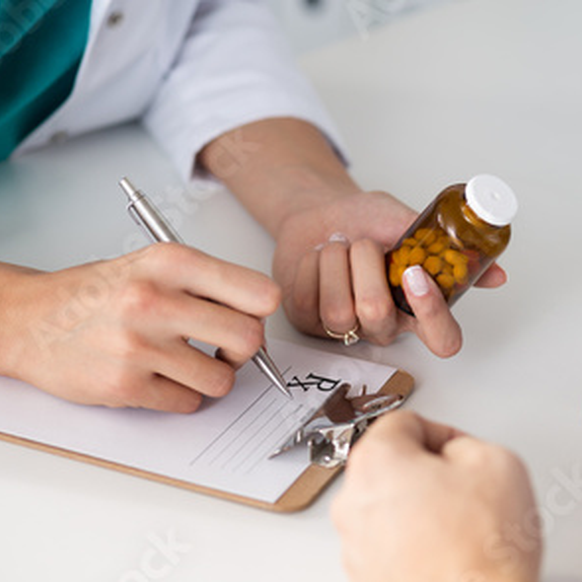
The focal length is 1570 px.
Please estimate how far pixel (x=523, y=174) lies from the pen near (x=170, y=235). Answer in m. 0.301 m
What depth would a depth sensor at the camera report for the pill bottle near (x=454, y=237) in m? 0.781 m
need distance the metal clipboard clip near (x=340, y=425) to the pill bottle near (x=454, y=237)
Answer in m. 0.110 m
Measure how far pixel (x=70, y=551) and pixel (x=145, y=433) are from each other. Answer in m. 0.081 m
I want to know how far the metal clipboard clip is from the camera. Answer in m. 0.753 m
Which of pixel (x=523, y=174) and pixel (x=70, y=551) is at the front, depth-wise? pixel (x=70, y=551)
How far away does the pen near (x=170, y=235) sit from the point where this was shot in m? 0.790 m
What is the distance between the camera and pixel (x=145, y=433) in m? 0.760 m
